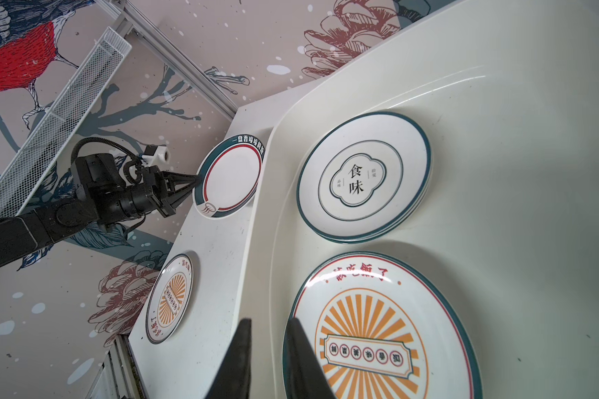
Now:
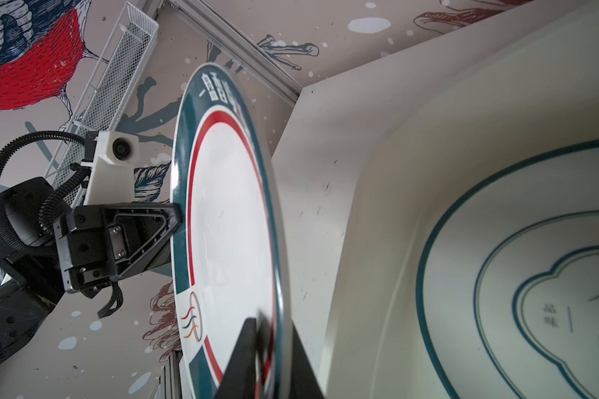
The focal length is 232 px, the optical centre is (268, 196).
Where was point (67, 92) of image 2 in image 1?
[35, 86]
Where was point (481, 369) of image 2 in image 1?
[318, 211]
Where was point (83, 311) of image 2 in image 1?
[26, 292]
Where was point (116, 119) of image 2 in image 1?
[84, 112]
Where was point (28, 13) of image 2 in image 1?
[7, 17]
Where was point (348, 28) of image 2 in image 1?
[266, 70]
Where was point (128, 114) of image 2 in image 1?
[92, 111]
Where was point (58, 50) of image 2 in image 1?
[32, 50]
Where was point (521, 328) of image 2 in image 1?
[331, 191]
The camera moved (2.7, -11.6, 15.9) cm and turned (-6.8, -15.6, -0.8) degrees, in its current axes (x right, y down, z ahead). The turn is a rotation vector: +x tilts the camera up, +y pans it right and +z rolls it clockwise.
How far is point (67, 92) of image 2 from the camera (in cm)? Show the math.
Match in image 1: (35, 86)
Lens distortion: small, but non-square pixels can throw off triangulation
Depth ≈ 44.6 cm
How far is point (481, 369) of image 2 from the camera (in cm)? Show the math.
Match in image 1: (318, 211)
Lens distortion: small, but non-square pixels can throw off triangulation
Depth ≈ 14.3 cm
